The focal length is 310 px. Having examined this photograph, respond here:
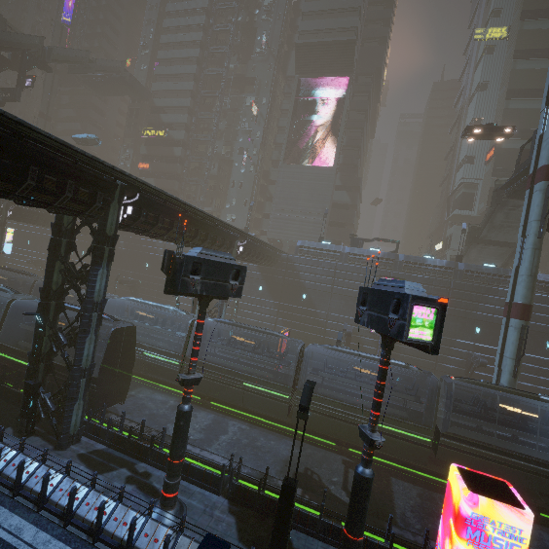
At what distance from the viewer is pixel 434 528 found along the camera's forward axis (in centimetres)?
1483

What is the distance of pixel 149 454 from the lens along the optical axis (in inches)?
530

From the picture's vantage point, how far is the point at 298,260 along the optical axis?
38.3 meters

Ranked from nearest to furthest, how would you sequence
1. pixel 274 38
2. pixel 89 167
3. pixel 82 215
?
pixel 89 167
pixel 82 215
pixel 274 38

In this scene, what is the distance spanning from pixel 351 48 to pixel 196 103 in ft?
91.5

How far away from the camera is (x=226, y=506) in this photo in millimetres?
12025

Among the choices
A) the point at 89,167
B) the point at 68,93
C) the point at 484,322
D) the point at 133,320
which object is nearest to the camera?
the point at 89,167

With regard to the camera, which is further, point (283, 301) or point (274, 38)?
point (274, 38)

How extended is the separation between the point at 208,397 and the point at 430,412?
14548mm

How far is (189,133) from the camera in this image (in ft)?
183

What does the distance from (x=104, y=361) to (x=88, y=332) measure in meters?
3.88

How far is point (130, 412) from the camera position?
19.6 meters

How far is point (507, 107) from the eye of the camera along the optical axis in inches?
1898

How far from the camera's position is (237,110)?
2189 inches

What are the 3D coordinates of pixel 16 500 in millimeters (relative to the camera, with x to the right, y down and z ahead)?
(-8840, 7717, 10320)

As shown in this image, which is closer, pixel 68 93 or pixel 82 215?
pixel 82 215

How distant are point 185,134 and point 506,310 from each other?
2115 inches

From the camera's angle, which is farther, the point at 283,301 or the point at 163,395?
the point at 283,301

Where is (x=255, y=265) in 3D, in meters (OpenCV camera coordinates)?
(-2.52, -1.22, 39.80)

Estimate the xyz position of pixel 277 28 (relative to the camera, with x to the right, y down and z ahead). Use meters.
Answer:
(0.47, -42.98, 54.30)

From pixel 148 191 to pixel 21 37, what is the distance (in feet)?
139

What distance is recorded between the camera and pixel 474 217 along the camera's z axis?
51.3 metres

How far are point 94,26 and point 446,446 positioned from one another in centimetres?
9166
